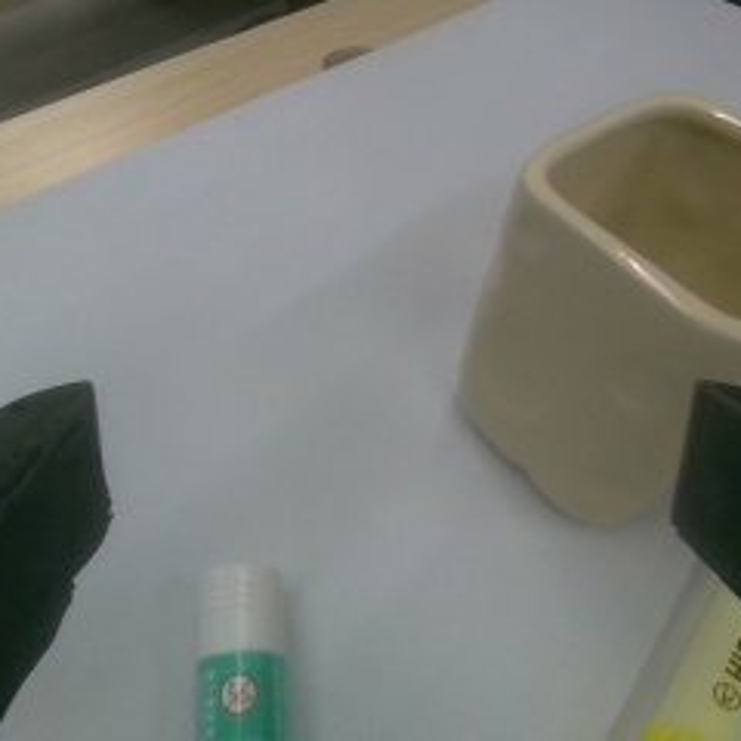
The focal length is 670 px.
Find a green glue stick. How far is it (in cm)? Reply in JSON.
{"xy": [242, 622], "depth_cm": 18.8}
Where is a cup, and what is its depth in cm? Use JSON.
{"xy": [696, 239], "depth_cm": 22.2}
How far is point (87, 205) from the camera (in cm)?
32.5
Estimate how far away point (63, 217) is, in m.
0.319
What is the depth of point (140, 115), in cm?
41.0
